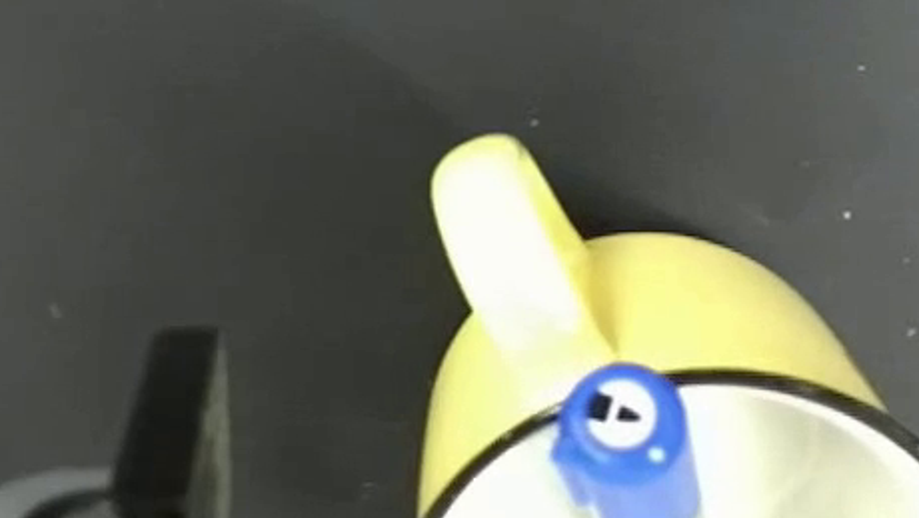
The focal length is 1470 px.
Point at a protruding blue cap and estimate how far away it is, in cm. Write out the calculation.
Pixel: (626, 433)
Edge pixels: (559, 466), (687, 444)
Span in the image = √((687 − 559)² + (466 − 444)²) = 130 px
Physical span ≈ 1.7 cm
Depth = focal length × physical span ÷ span in the image = 1470 × 1.7 ÷ 130 = 19.2 cm
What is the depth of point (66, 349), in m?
0.32
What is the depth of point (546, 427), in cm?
21.6
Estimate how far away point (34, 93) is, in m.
0.30
